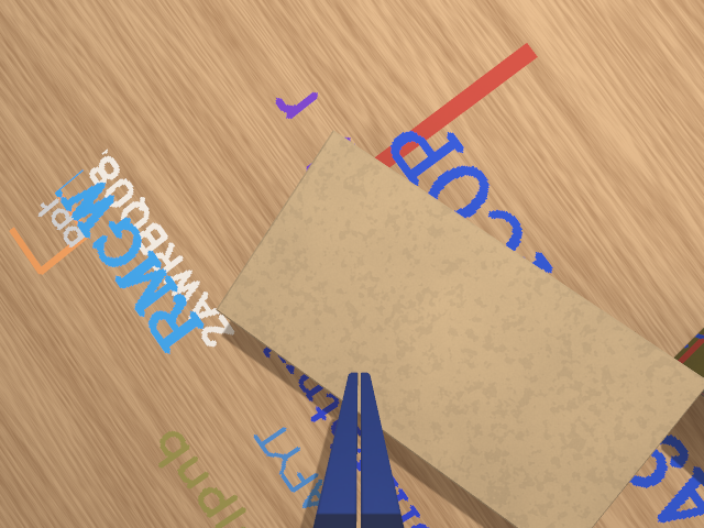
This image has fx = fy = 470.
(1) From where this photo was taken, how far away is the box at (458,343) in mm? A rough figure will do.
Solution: I'd estimate 172 millimeters.
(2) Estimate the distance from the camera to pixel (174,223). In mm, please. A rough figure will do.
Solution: Looks like 216 millimeters.
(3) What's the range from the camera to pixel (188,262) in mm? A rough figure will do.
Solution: The depth is 216 millimeters.
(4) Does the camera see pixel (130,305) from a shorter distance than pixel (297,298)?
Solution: No.
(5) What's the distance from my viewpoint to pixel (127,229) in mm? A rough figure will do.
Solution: Its depth is about 220 millimeters.
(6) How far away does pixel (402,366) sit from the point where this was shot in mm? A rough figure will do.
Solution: Roughly 175 millimeters.
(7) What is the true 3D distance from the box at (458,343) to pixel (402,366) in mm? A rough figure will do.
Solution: ~22 millimeters
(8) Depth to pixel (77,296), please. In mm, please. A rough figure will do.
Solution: Maybe 224 millimeters.
